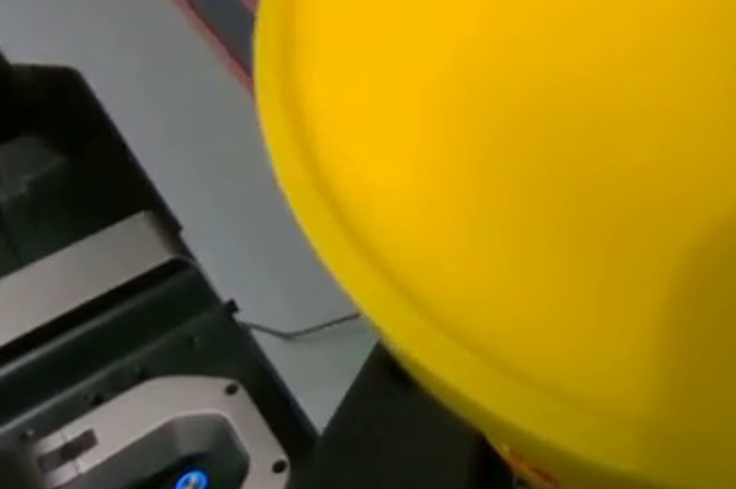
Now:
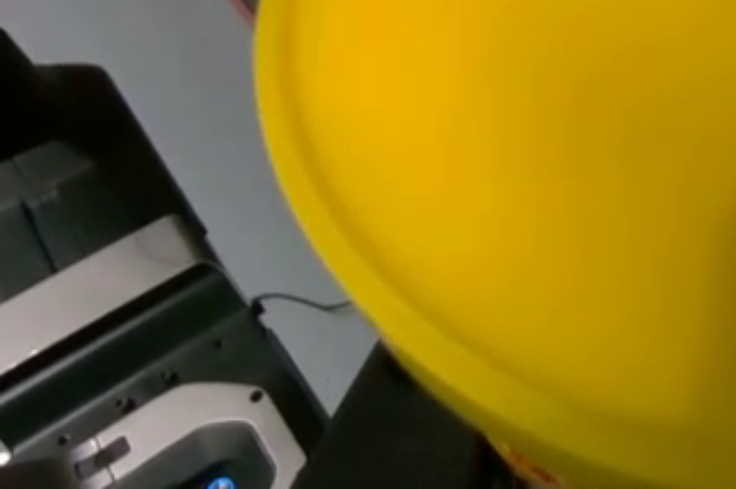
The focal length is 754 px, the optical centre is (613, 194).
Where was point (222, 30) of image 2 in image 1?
[192, 58]
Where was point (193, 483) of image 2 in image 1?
[162, 477]
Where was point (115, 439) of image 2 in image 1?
[82, 432]
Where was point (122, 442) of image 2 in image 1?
[89, 434]
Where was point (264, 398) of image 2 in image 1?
[239, 391]
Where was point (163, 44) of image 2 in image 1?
[124, 68]
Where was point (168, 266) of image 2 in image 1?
[141, 261]
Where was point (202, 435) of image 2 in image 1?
[173, 427]
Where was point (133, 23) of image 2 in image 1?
[93, 47]
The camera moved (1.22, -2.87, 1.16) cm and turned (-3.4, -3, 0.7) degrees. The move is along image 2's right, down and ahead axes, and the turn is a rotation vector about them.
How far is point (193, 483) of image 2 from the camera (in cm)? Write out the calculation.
Match in image 1: (162, 477)
Lens distortion: small
Without the rotation = (162, 477) rotated by (3.4, 3, -0.7) degrees = (225, 425)
Disparity in y = 425 - 483 = -58 px
Pixels from centre = 425 - 194 = 231 px
Depth = (focal length × move down - pixels from centre × move ahead) / disparity = (754 × (-2.87) - 231 × 1.16) / (-58) = (-2163.98 - 267.96) / (-58) = -2431.94 / (-58) = 41.9 cm
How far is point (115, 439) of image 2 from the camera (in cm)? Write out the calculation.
Match in image 1: (82, 432)
Lens distortion: small
Without the rotation = (82, 432) rotated by (3.4, 3, -0.7) degrees = (150, 382)
Disparity in y = 382 - 439 = -57 px
Pixels from centre = 382 - 194 = 188 px
Depth = (focal length × move down - pixels from centre × move ahead) / disparity = (754 × (-2.87) - 188 × 1.16) / (-57) = (-2163.98 - 218.08) / (-57) = -2382.06 / (-57) = 41.8 cm
